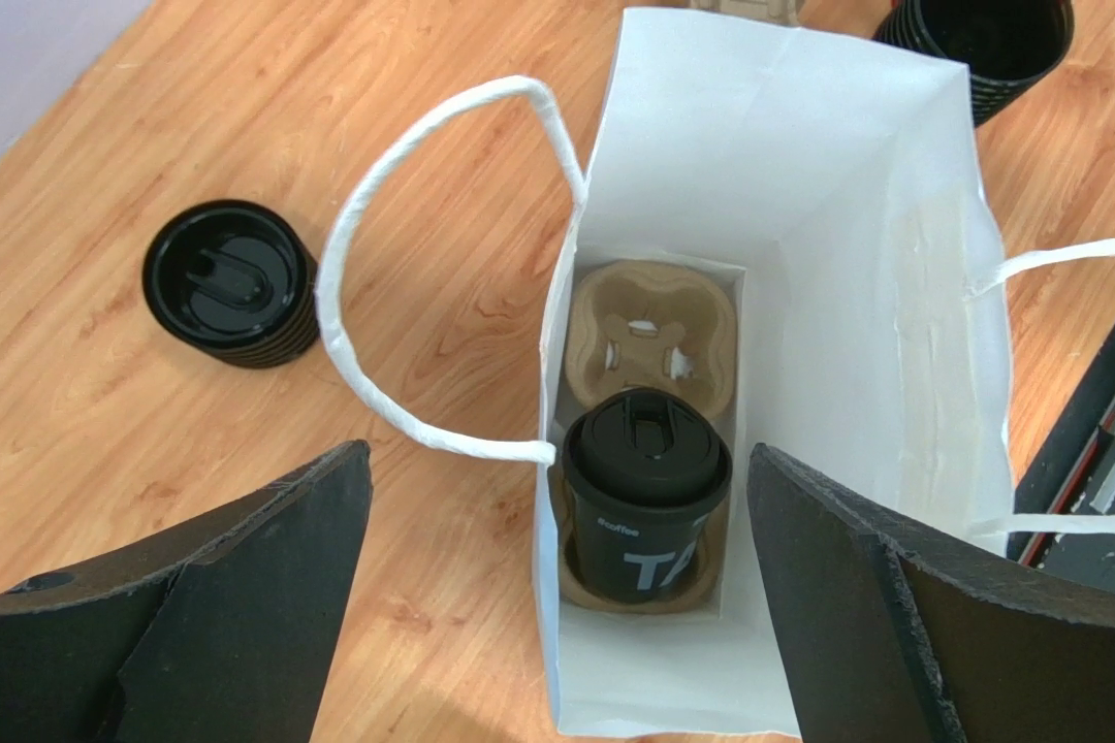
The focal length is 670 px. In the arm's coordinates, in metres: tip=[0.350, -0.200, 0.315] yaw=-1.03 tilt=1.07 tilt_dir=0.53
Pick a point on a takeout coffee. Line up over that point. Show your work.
Takeout coffee: pixel (648, 491)
Going straight down, the gripper lands at: (553, 496)
Gap right in the picture ≈ 0.047 m
Gap up in the picture ≈ 0.000 m
Picture right, in the arm's axes = (cos(yaw), sin(yaw)) = (cos(-1.03), sin(-1.03)) = (0.515, -0.857)
Picture up, in the arm's axes = (-sin(yaw), cos(yaw)) = (0.857, 0.515)
Move = gap right · picture right + gap up · picture up = 0.047 · (0.515, -0.857) + 0.000 · (0.857, 0.515) = (0.024, -0.040) m
Target = tip + move = (0.350, -0.200) + (0.024, -0.040) = (0.374, -0.240) m
Distance to move = √(0.024² + (-0.040)²) = 0.047 m
Lined up to begin with (within 0.02 m)? 0.047 ≥ 0.02, so no
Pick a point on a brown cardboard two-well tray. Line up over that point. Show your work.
Brown cardboard two-well tray: pixel (652, 328)
Going straight down, the gripper lands at: (553, 496)
Gap right in the picture ≈ 0.068 m
Gap up in the picture ≈ 0.115 m
Picture right, in the arm's axes = (cos(yaw), sin(yaw)) = (cos(-1.03), sin(-1.03)) = (0.515, -0.857)
Picture up, in the arm's axes = (-sin(yaw), cos(yaw)) = (0.857, 0.515)
Move = gap right · picture right + gap up · picture up = 0.068 · (0.515, -0.857) + 0.115 · (0.857, 0.515) = (0.134, 0.001) m
Target = tip + move = (0.350, -0.200) + (0.134, 0.001) = (0.484, -0.199) m
Distance to move = √(0.134² + 0.001²) = 0.134 m
Lined up to begin with (within 0.02 m)? 0.134 ≥ 0.02, so no
